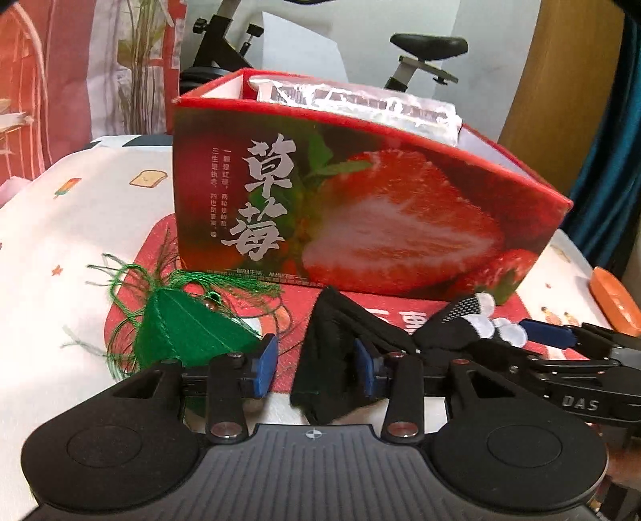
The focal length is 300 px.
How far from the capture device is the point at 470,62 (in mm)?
740

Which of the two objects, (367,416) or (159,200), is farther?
(159,200)

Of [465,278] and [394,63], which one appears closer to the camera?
[465,278]

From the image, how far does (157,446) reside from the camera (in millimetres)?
49

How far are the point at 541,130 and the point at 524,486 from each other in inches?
33.51

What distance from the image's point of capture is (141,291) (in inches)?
7.50

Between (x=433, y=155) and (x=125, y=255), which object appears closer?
(x=433, y=155)

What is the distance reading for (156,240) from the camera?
0.232 metres

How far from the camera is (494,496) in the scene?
0.113 feet

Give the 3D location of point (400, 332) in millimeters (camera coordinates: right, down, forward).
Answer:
(55, 39, 183)

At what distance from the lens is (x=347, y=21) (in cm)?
82.7

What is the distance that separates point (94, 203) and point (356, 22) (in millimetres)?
1111

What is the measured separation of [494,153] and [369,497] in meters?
0.355

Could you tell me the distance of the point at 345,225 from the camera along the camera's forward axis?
0.625 feet

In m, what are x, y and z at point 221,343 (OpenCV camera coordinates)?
(-0.040, 0.032, 0.123)

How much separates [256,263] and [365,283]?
83 mm

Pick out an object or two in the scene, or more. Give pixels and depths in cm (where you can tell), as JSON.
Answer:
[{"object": "orange dish", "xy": [615, 297]}, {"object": "green tasselled sachet", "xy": [180, 325], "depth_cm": 12.0}, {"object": "box", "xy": [361, 200], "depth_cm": 17.8}, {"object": "clear plastic packet", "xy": [357, 100]}]

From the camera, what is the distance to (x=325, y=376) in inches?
5.97
